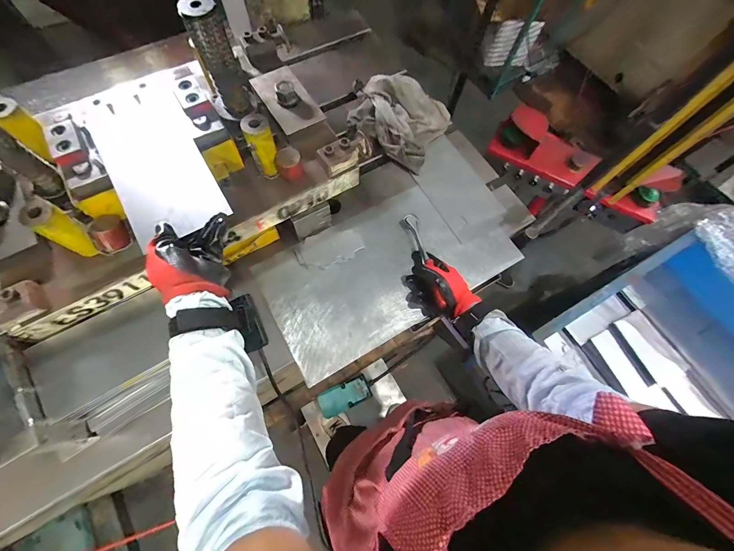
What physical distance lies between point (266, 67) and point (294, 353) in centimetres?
56.4

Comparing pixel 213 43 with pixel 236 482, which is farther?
pixel 213 43

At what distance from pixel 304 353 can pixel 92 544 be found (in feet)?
4.294

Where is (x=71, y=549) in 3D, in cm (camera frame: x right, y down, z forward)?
(-99.8, 92.5, 107.7)

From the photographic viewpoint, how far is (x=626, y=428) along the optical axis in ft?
0.699

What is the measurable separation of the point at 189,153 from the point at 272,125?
167 mm

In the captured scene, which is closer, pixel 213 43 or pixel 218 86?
pixel 213 43

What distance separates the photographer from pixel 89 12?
1.606m

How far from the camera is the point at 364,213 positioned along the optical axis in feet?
2.214

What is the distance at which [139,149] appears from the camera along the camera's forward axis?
462 mm

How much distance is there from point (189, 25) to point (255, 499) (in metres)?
0.545

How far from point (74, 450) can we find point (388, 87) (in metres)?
0.900

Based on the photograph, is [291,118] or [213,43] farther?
[291,118]

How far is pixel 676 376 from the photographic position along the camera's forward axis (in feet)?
4.263

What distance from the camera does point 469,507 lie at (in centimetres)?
21.9

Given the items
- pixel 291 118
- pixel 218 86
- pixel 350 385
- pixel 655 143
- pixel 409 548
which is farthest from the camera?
pixel 350 385

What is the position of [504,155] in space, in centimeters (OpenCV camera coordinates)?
(48.5, -42.2, 112.3)

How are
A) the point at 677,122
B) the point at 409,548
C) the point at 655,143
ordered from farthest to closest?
the point at 655,143 → the point at 677,122 → the point at 409,548

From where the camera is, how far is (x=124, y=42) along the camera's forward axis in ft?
5.753

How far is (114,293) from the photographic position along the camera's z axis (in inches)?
19.52

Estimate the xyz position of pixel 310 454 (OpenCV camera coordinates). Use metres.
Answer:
(-0.222, 0.710, 1.266)

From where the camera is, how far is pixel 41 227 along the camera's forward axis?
405 millimetres

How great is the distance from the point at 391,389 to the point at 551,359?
1.004 meters
